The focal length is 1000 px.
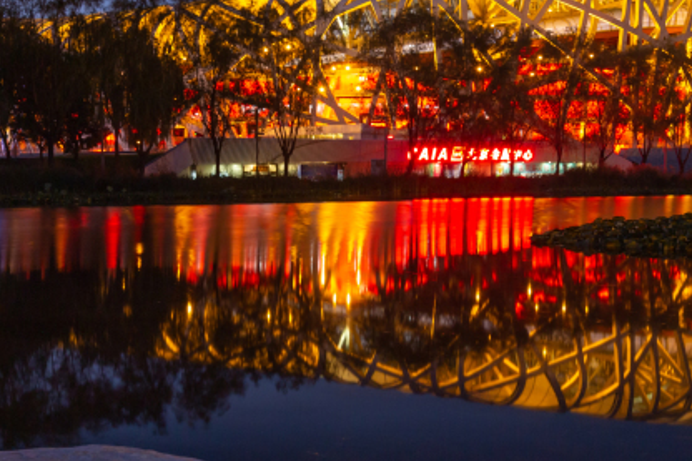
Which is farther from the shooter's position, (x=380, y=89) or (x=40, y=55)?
(x=380, y=89)

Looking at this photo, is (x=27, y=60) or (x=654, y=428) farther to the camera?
(x=27, y=60)

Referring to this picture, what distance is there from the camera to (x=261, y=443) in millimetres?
5214

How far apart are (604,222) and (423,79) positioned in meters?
27.8

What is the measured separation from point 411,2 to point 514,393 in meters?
56.0

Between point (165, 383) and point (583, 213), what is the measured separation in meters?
23.4

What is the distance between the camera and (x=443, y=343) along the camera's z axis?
7.93 m

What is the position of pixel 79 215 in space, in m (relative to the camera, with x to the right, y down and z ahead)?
(-6.65, -0.37, 24.99)

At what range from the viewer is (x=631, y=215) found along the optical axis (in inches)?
1075

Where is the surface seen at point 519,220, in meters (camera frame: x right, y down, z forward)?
(4.26, -0.24, 24.67)

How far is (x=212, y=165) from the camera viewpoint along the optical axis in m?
50.7

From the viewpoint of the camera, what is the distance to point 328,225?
70.5 feet

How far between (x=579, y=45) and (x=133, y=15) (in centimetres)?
2471

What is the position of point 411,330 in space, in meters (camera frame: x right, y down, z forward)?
(0.56, 0.85, 8.51)

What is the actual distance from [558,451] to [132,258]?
33.5 ft

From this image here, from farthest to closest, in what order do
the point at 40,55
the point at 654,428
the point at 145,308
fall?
the point at 40,55 > the point at 145,308 > the point at 654,428

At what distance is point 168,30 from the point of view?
4153cm

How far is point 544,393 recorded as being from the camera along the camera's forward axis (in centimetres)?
630

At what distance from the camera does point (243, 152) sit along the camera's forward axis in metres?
50.9

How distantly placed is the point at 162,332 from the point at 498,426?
3.69 meters

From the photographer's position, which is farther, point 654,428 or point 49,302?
point 49,302

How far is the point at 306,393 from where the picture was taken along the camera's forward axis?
6.28 m

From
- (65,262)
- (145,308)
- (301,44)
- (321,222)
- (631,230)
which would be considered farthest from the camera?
(301,44)
